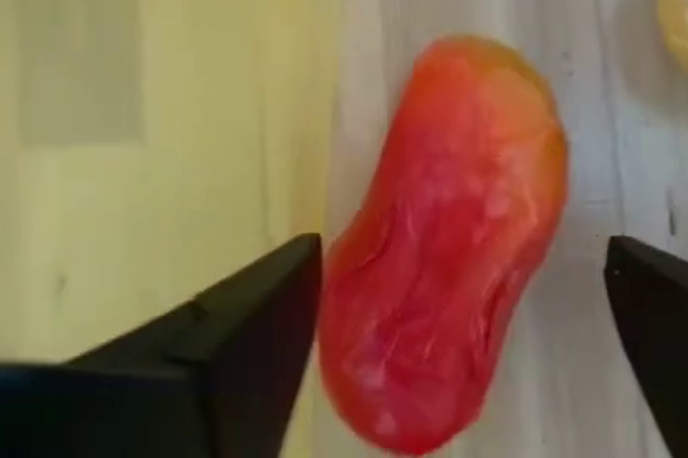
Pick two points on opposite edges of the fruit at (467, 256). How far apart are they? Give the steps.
Real size ≈ 4.6 cm
Edge pixels: (359, 211), (527, 282)
Apparent size = √((527 - 359)² + (282 - 211)²) = 182 px
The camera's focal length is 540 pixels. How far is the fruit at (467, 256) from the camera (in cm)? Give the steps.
Distance from the camera = focal length · real size / apparent size = 540 · 4.6 / 182 = 13.6 cm
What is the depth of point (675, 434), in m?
0.083
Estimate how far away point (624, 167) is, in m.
0.182
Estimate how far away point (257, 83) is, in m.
0.189
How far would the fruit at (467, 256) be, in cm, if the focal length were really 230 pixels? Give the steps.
Distance from the camera = focal length · real size / apparent size = 230 · 4.6 / 182 = 5.8 cm
